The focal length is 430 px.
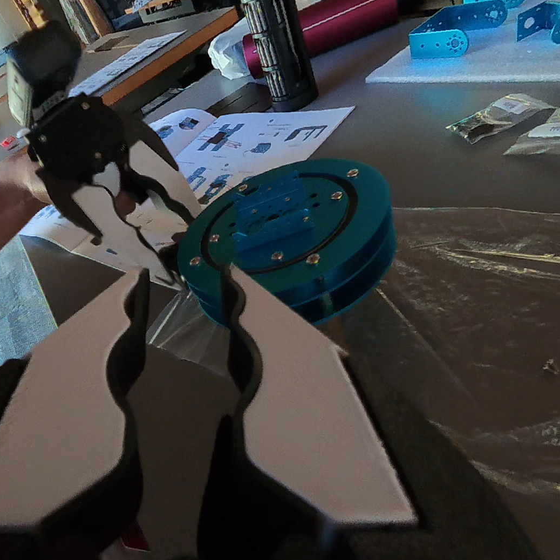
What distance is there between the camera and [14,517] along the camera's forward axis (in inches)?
2.12

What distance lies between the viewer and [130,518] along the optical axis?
6.9cm

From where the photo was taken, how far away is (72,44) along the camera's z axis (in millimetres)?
256

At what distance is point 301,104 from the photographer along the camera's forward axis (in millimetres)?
553

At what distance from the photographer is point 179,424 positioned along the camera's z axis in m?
0.257

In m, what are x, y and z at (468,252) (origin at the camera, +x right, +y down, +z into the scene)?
(0.107, -0.014, 0.298)

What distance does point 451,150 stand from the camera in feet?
1.268

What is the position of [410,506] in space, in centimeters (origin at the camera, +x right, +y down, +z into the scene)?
(1.8, 3.4, 6.8)

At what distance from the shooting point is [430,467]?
0.245ft

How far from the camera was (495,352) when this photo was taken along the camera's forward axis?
24.2 cm

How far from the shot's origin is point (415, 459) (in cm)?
7.6
